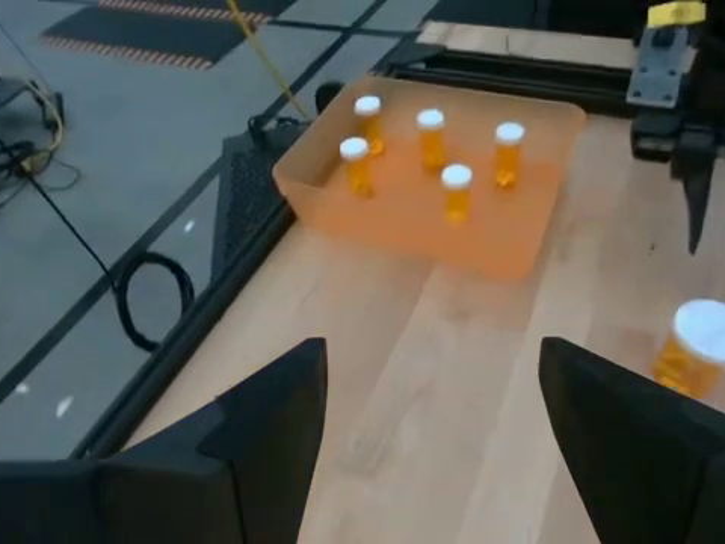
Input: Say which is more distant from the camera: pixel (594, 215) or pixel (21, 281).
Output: pixel (21, 281)
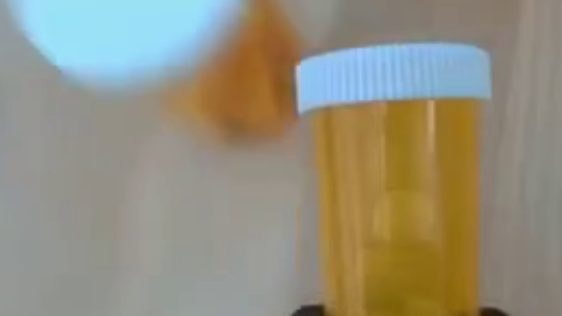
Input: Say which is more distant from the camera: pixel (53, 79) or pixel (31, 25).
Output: pixel (53, 79)
